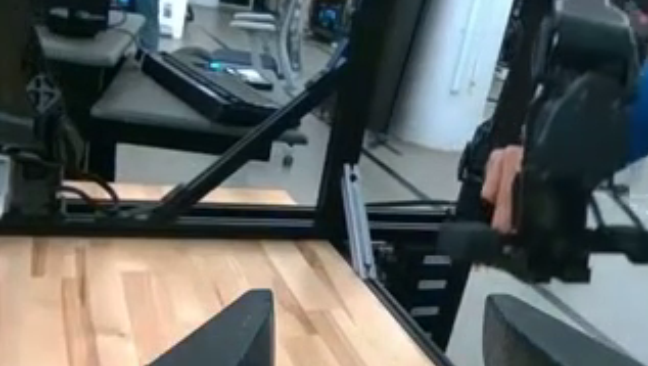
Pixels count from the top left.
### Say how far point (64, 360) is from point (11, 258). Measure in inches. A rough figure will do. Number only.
7

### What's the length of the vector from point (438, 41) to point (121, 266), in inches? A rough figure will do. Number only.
132

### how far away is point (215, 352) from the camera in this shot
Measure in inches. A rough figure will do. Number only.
3

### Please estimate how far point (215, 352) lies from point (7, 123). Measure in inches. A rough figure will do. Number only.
26

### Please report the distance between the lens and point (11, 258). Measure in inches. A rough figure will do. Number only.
25

